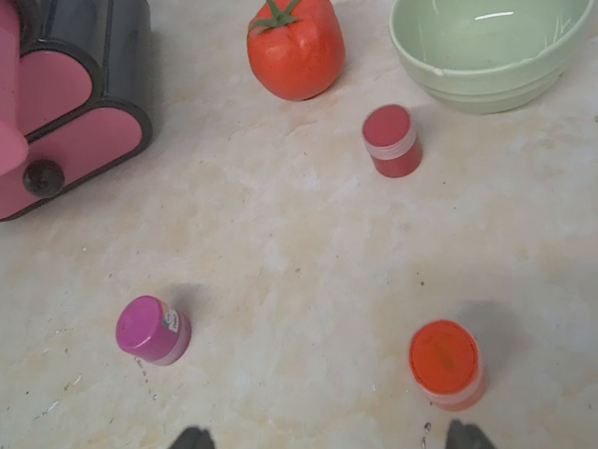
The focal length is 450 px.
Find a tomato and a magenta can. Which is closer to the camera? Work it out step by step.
Tomato: at (293, 36), depth ≈ 31.3 cm
Magenta can: at (153, 330), depth ≈ 26.3 cm
Compare the depths: 26.3 < 31.3
Closer: magenta can
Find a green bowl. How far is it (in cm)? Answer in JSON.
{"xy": [490, 16], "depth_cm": 30.8}
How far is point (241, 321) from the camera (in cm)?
28.1
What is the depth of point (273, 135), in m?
0.353
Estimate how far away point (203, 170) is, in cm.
36.0
